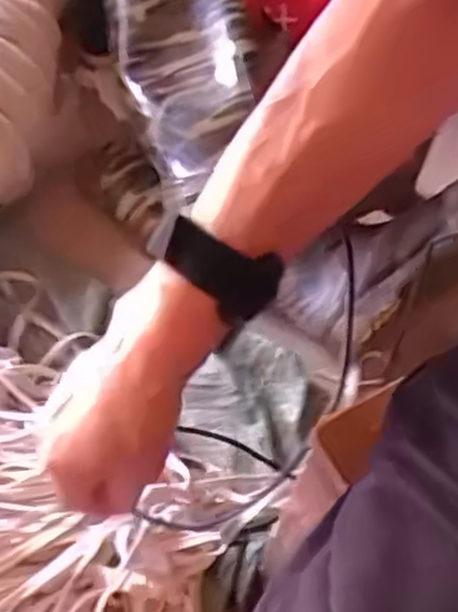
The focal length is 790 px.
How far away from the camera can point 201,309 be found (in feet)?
1.12

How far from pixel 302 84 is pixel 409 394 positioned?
13.2 cm

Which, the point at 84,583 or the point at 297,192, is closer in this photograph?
the point at 297,192

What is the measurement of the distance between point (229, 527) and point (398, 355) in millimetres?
249

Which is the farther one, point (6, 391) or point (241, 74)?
point (241, 74)

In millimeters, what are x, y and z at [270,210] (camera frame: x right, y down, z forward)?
(16, -38, 330)

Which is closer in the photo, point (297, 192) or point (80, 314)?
point (297, 192)

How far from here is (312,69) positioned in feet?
1.04

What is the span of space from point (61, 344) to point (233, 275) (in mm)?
423

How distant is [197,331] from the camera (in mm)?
346

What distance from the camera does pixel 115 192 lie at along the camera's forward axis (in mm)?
806

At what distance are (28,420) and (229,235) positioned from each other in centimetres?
33.3

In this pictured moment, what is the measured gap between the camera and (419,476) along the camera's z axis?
29.1 cm

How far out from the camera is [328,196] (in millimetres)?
343

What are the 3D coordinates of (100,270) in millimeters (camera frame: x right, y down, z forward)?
(-137, -37, 843)

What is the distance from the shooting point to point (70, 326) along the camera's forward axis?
0.80 metres

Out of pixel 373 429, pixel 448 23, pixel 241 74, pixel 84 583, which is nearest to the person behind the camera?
pixel 448 23

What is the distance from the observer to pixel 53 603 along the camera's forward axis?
0.50 meters

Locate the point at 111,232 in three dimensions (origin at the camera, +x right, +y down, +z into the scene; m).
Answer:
(-0.123, -0.075, 0.833)

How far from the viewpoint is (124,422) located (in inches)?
13.82

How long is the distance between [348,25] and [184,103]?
21.30 inches

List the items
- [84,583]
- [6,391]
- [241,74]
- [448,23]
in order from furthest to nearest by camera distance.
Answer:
[241,74] → [6,391] → [84,583] → [448,23]

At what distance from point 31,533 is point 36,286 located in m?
0.34
